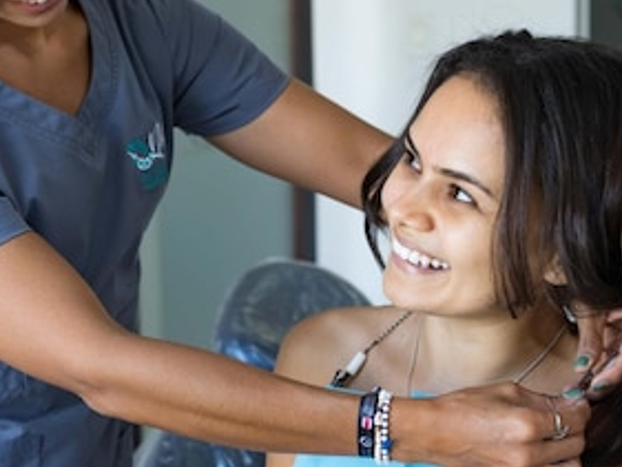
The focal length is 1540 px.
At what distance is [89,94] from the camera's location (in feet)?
4.29

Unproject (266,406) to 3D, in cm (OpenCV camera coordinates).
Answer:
(-3, 12, 108)

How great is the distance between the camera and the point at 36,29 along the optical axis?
4.24 ft

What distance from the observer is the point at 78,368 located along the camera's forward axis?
1.10 metres

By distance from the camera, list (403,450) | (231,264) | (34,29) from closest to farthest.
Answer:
(403,450) → (34,29) → (231,264)

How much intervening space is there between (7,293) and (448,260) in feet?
1.17

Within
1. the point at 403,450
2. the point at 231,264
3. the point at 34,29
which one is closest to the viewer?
the point at 403,450

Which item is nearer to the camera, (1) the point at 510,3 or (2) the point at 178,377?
(2) the point at 178,377

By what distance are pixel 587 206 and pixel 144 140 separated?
1.28ft

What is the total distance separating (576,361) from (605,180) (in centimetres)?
18

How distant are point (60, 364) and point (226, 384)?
0.40 feet

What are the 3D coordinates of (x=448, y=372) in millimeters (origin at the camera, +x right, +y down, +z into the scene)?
(125, 127, 1402)

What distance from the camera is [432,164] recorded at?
1261mm

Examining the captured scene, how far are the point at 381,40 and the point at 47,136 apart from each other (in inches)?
115

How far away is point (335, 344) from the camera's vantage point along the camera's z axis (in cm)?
146

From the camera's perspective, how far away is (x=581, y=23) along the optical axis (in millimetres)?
3931

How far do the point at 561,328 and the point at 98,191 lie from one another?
1.46 feet

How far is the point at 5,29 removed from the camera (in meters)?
1.27

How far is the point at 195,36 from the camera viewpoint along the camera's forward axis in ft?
4.75

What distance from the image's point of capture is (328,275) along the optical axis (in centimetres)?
183

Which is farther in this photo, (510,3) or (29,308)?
(510,3)

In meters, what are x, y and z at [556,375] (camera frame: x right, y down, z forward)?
(0.22, 0.13, 1.40)

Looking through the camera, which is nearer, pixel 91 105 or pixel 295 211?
pixel 91 105
